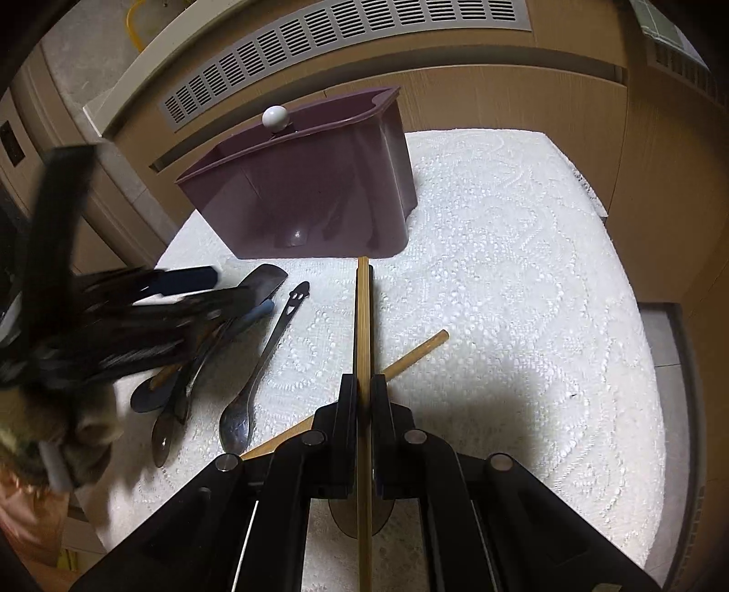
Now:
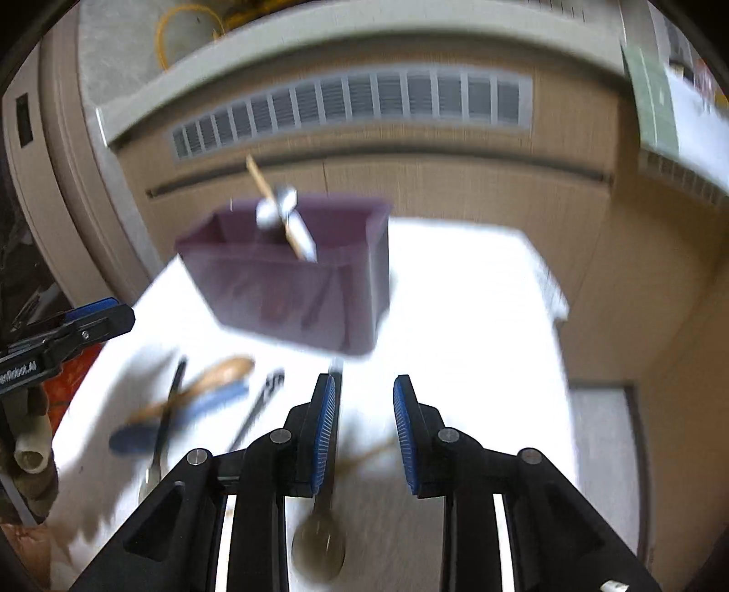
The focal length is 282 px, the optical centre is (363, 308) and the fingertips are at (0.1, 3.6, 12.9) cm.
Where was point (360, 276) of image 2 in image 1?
[377, 161]
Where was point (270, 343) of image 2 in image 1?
[292, 264]
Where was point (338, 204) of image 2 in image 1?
[341, 99]
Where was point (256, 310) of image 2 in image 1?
[273, 236]
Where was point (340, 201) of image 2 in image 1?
[342, 97]
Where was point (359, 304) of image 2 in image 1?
[383, 194]
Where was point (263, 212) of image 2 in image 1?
[267, 112]
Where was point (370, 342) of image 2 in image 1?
[401, 235]
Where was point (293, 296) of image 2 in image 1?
[311, 211]
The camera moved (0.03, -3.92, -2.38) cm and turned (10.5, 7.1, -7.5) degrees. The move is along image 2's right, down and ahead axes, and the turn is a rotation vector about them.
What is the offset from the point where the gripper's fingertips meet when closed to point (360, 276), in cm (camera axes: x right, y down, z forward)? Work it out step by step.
Match in image 1: (377, 161)
Lens distortion: too large to triangulate
Depth by eye ≈ 17.8 cm
Right of the camera = (x - centre x) * depth / focal length = (360 - 363) * 17.8 / 282 = -0.2 cm
Down from the camera = (y - centre y) * depth / focal length = (276 - 308) * 17.8 / 282 = -2.0 cm
From the fingertips = (right, down, depth) - fingertips = (-0.2, -2.0, 17.8) - (0.1, 3.6, 12.9) = (-0.3, -5.6, 4.9) cm
Would the fingertips close on that exact spot? no
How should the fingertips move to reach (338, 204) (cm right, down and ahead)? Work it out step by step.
Match in image 1: (341, 99)
Lens distortion: too large to triangulate
Depth by eye ≈ 22.3 cm
Right of the camera ≈ -2.1 cm
Down from the camera ≈ -8.7 cm
From the fingertips = (right, down, depth) - fingertips = (-2.1, -8.7, 22.3) - (0.1, 3.6, 12.9) = (-2.2, -12.3, 9.4) cm
Would the fingertips close on that exact spot? no
